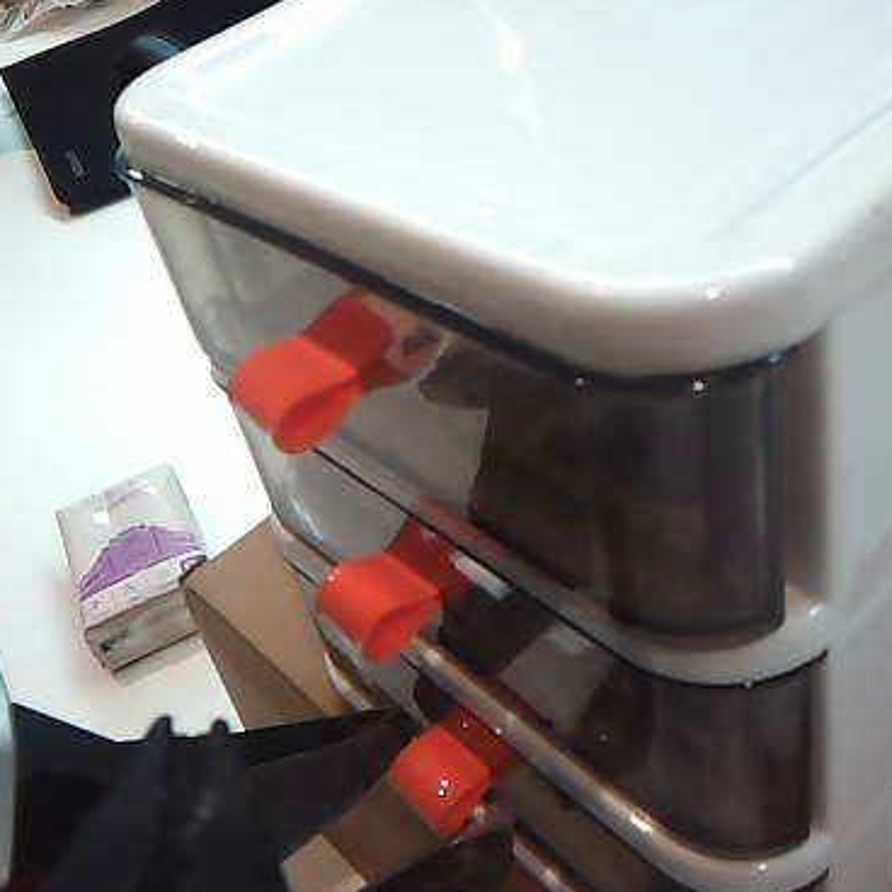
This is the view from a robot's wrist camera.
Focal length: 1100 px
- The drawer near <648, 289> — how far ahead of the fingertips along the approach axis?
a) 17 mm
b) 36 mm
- b)
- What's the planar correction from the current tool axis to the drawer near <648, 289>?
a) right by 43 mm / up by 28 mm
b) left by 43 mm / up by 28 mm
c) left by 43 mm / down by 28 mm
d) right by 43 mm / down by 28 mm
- a)
